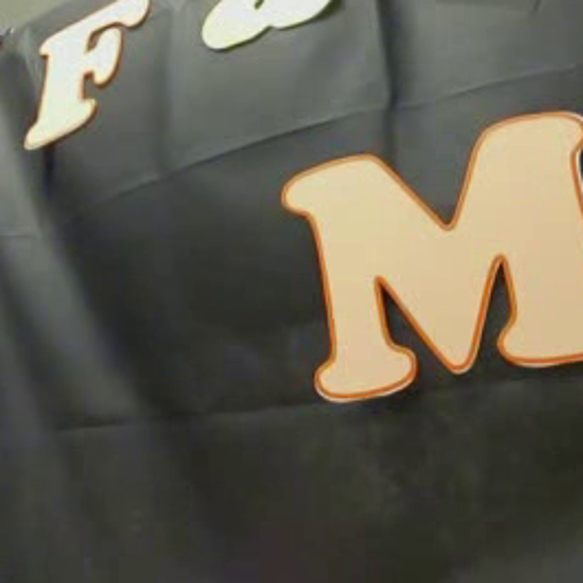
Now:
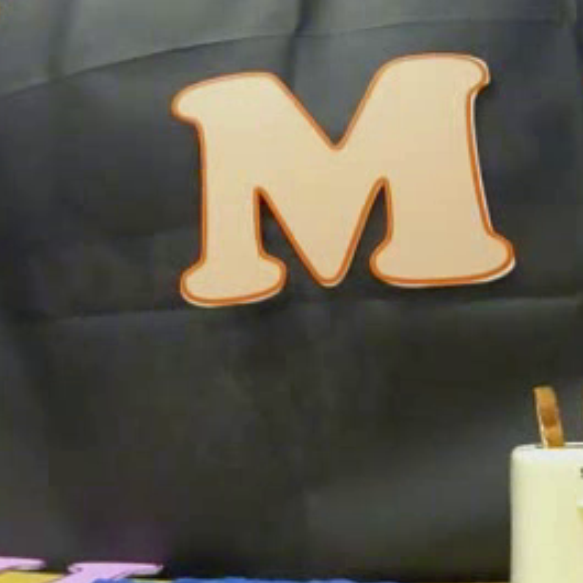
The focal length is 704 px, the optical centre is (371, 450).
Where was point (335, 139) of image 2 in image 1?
[445, 219]
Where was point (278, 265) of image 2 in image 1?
[407, 355]
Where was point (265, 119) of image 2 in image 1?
[374, 205]
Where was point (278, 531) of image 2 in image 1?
out of view
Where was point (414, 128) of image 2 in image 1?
[522, 198]
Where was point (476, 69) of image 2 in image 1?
[574, 125]
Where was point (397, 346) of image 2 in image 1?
[533, 426]
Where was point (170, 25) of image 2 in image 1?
[266, 108]
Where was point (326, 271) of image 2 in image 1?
[455, 357]
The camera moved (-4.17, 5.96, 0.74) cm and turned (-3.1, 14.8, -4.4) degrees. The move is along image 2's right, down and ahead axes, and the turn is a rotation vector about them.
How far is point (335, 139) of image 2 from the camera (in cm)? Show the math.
Match in image 1: (445, 219)
Lens distortion: too large to triangulate
Depth: about 74.5 cm
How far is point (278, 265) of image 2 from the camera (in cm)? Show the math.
Match in image 1: (407, 355)
Lens distortion: too large to triangulate
Depth: about 74.8 cm
